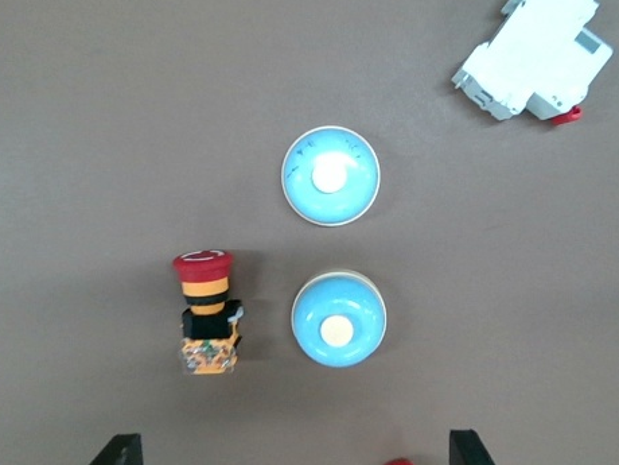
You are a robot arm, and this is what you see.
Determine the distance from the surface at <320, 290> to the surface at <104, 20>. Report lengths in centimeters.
22.5 centimeters
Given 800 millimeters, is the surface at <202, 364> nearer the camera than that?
yep
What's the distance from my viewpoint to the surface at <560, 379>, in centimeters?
It's roughly 34.7 centimeters from the lens.
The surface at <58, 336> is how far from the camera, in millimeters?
It's about 370 millimeters away.
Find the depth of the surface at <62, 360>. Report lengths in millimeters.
Close to 372 millimeters.
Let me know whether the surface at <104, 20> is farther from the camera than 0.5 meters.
nope
